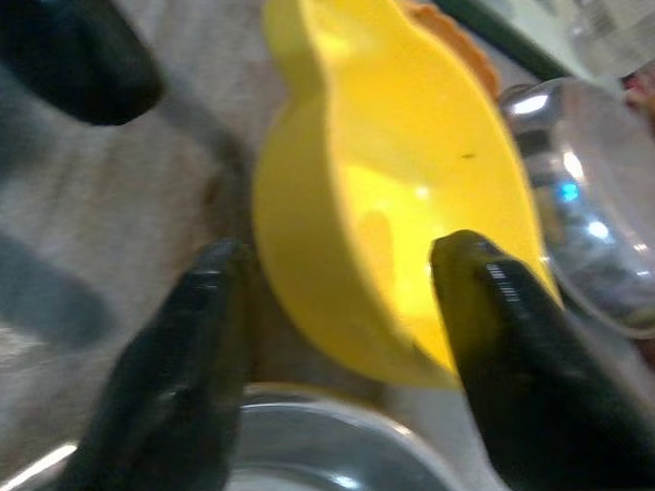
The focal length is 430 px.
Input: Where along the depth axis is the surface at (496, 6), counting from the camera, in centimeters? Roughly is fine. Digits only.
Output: 31
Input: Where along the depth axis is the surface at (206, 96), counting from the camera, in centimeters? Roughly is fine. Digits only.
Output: 13
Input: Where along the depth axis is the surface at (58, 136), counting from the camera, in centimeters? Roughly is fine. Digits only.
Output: 10
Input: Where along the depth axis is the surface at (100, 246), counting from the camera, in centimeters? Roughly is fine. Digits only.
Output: 10
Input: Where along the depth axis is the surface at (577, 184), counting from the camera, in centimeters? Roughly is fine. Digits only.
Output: 20
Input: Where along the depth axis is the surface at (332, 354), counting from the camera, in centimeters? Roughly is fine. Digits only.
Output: 12
